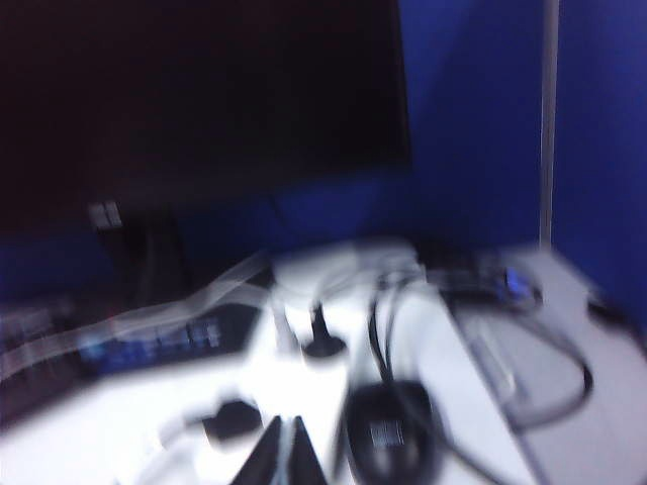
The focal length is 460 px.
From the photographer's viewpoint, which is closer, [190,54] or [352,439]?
[352,439]

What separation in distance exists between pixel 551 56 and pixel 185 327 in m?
0.526

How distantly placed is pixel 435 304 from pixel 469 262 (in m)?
0.124

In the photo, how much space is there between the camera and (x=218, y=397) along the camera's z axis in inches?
15.67

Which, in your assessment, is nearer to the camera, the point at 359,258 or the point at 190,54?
the point at 190,54

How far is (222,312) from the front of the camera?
19.98 inches

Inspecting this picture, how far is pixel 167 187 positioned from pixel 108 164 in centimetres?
5.6

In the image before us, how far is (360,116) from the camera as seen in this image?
42.6 centimetres

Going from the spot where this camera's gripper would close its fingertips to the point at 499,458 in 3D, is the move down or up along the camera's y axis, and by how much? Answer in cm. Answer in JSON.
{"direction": "down", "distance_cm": 10.4}

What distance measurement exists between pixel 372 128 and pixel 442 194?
22.8cm

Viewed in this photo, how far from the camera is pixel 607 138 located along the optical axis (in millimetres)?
464

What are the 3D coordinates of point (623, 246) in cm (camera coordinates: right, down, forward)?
(29.5, 0.5, 46.4)

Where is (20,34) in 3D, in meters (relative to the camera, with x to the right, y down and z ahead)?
(-0.257, -0.172, 0.381)

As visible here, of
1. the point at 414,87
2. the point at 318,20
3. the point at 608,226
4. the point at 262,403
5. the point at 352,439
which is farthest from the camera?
the point at 414,87

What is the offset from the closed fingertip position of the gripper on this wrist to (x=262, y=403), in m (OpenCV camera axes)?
(-0.041, 0.084, 0.248)

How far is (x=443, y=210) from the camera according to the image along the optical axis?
2.085 ft

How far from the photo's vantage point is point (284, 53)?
1.304ft

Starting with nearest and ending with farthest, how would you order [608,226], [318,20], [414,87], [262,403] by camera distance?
[262,403] < [318,20] < [608,226] < [414,87]

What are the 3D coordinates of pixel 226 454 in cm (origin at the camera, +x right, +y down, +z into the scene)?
(-6.8, 14.2, 30.7)

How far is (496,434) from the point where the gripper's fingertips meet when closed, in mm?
270

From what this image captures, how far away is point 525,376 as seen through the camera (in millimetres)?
436

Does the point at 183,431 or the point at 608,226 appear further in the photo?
the point at 608,226

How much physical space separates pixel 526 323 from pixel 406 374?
0.193m

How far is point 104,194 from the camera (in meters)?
0.450

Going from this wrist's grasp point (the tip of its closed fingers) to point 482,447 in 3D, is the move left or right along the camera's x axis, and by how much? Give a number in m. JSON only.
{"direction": "right", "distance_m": 0.112}

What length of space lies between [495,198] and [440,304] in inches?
9.32

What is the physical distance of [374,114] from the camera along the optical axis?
426 millimetres
